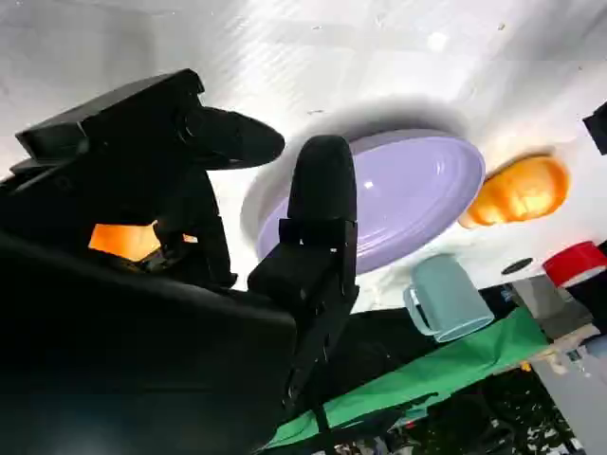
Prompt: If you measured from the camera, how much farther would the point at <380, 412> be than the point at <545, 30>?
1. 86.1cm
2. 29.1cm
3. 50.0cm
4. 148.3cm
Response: 1. 86.1cm

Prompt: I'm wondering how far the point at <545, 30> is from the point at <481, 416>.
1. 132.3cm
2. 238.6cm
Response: 2. 238.6cm

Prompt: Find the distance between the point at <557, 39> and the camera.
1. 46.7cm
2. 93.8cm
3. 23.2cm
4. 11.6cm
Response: 3. 23.2cm

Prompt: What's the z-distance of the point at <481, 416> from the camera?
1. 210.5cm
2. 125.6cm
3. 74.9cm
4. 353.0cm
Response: 1. 210.5cm

